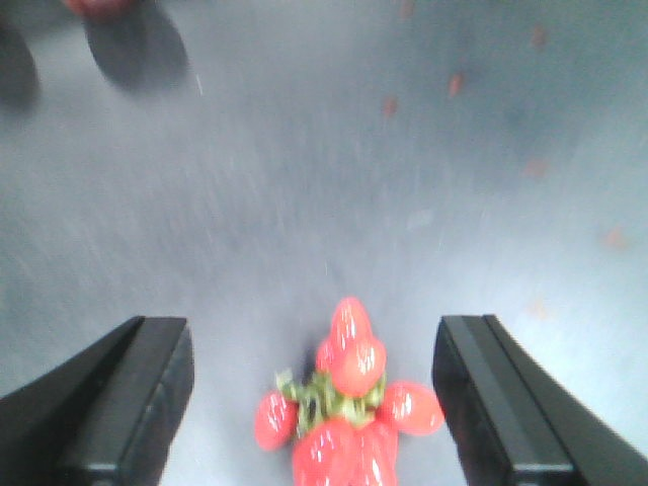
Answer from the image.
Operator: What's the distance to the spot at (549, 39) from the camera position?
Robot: 32.7 centimetres.
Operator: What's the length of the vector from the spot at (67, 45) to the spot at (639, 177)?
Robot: 36.9 centimetres.
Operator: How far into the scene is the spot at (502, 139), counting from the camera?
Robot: 29.8 centimetres.
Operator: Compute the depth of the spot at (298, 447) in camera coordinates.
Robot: 20.5 centimetres.
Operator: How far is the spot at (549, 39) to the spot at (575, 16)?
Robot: 2.9 centimetres.
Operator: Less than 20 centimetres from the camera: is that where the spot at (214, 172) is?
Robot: No.
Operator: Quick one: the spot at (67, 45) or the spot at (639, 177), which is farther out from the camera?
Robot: The spot at (67, 45).
